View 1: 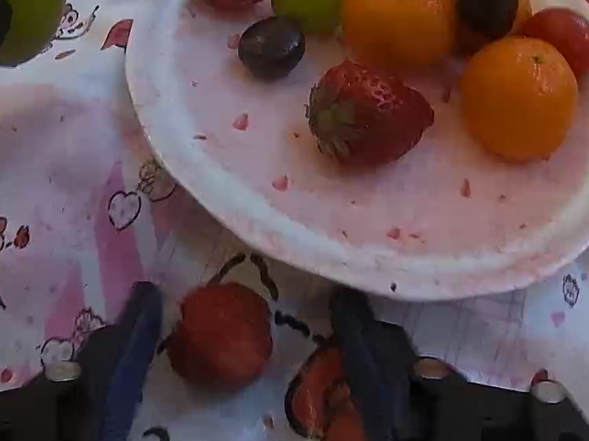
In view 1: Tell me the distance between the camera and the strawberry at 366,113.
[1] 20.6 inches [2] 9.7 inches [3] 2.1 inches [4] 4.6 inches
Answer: [4] 4.6 inches
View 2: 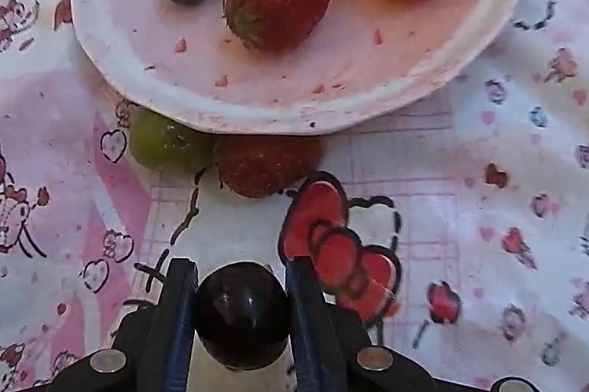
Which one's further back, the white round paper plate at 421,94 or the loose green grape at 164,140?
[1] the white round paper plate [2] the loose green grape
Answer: [2] the loose green grape
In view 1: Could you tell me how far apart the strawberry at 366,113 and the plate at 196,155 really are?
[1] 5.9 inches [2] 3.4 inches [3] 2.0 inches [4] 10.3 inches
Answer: [3] 2.0 inches
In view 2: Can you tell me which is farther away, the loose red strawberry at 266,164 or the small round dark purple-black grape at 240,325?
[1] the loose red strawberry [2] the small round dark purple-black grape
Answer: [1] the loose red strawberry
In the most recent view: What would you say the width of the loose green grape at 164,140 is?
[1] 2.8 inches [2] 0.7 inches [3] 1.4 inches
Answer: [2] 0.7 inches
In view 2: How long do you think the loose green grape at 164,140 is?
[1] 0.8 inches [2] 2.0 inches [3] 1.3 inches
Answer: [3] 1.3 inches
